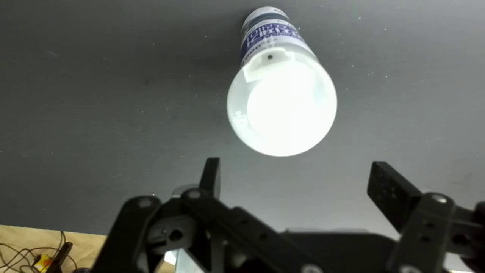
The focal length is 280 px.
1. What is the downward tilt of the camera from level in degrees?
57
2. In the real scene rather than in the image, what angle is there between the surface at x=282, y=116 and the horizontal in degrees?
10
